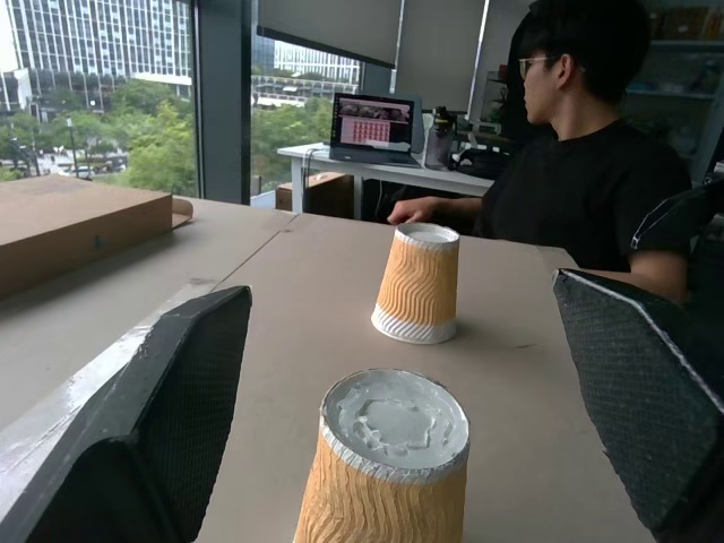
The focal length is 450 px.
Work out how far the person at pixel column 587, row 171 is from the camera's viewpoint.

approx. 86.6 cm

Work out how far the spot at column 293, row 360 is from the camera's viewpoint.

approx. 32.8 cm

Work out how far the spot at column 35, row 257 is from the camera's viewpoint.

approx. 38.4 cm

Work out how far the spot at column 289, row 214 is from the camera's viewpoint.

approx. 67.9 cm

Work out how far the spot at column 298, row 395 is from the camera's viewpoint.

approx. 29.2 cm

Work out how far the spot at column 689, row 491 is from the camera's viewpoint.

approx. 6.2 cm

